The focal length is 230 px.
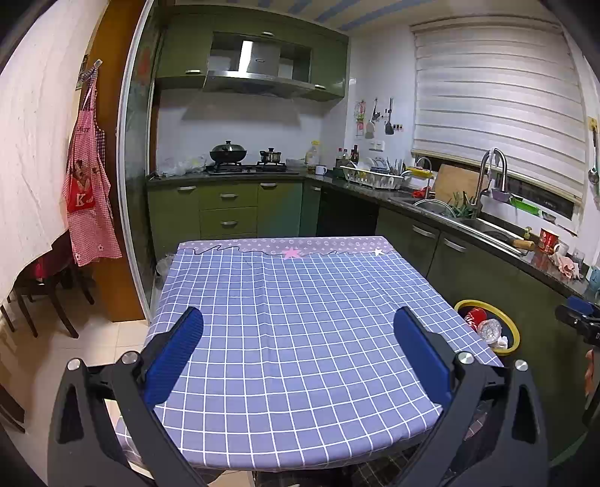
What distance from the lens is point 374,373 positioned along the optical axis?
0.929ft

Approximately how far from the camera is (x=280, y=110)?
6.911 feet

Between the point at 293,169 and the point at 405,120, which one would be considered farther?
the point at 293,169

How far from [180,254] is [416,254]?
0.994 m

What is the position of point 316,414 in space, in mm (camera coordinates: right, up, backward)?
(23, -204, -225)

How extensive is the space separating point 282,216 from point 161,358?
1.930 meters

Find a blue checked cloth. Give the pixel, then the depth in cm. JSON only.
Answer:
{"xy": [300, 318], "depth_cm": 39.5}

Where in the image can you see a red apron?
[88,202]

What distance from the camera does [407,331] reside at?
0.094 m

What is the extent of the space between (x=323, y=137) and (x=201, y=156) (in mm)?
1312

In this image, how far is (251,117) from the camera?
201.5 centimetres

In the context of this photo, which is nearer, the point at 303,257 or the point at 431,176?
the point at 303,257

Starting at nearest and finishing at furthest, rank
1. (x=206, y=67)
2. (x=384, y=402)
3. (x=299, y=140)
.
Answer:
(x=384, y=402) < (x=206, y=67) < (x=299, y=140)

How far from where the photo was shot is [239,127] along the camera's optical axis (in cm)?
200.5

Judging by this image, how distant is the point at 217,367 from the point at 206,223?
5.228ft

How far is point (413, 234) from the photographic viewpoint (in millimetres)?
1012

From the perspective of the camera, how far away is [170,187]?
1479 mm

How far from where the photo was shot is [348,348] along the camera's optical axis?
1.089 feet

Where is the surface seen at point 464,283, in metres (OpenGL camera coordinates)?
(0.702, -0.155, -0.773)
